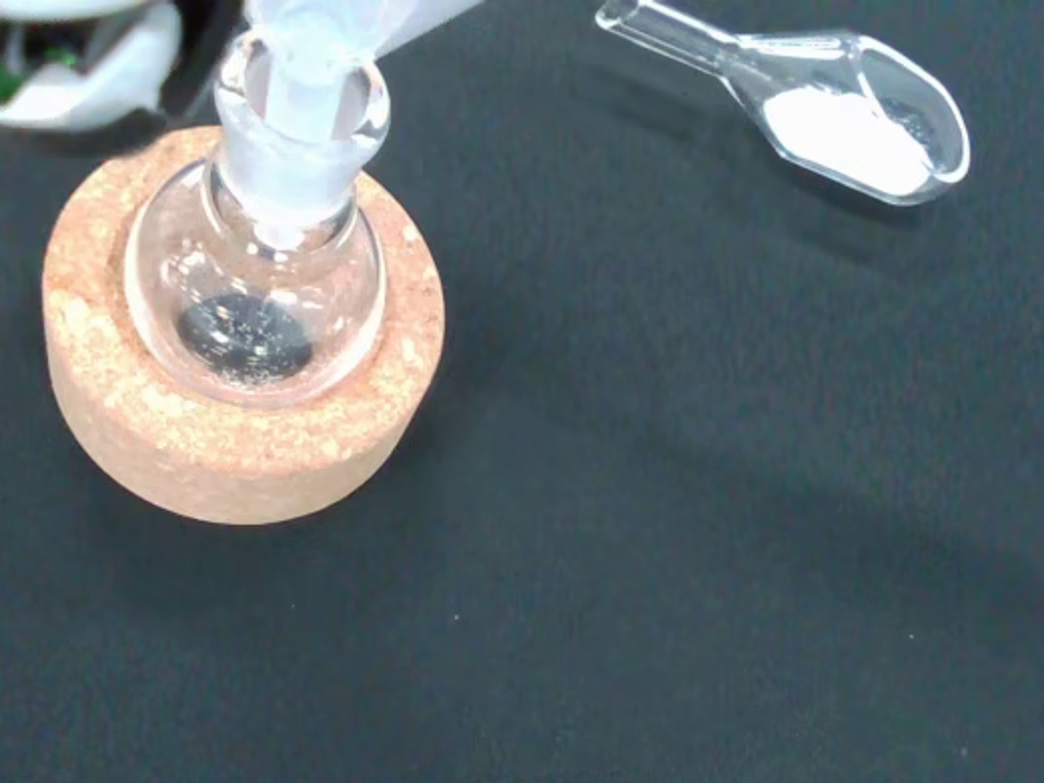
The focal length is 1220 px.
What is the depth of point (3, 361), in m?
0.253
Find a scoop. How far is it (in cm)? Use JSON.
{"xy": [844, 105], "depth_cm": 32.9}
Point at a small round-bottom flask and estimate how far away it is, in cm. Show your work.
Position in the image: (257, 285)
Opposite edges: (156, 192), (383, 257)
Size in pixels = √((383 − 156)² + (257 − 192)²) = 236 px
True size ≈ 4.4 cm
Distance = focal length × true size / size in pixels = 1220 × 4.4 / 236 = 22.7 cm
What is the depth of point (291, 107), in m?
0.184
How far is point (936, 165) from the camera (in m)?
0.331
